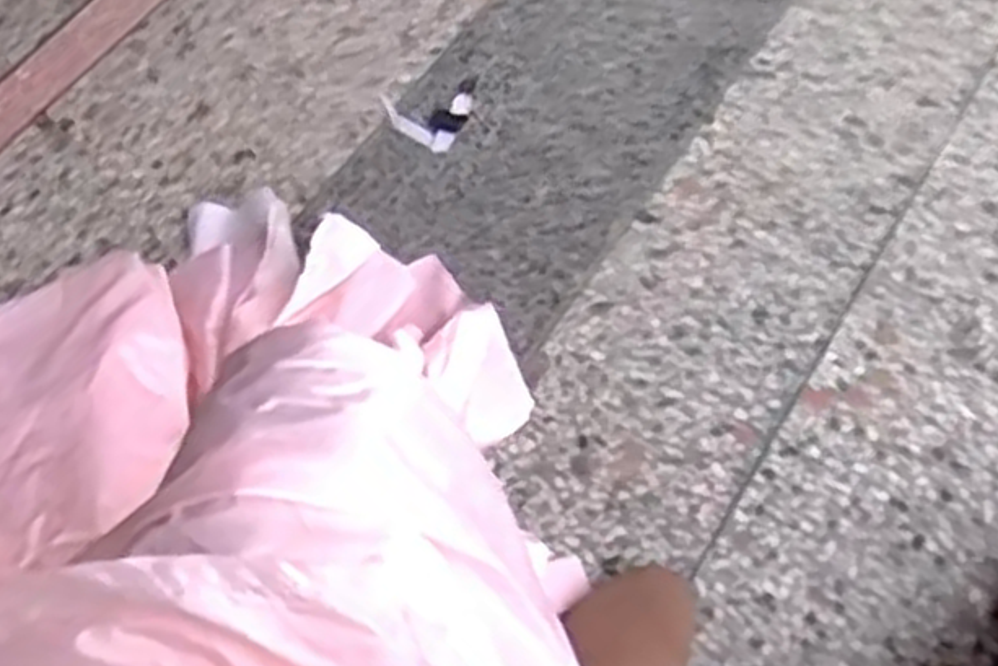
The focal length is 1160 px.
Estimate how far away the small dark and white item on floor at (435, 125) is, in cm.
114.1
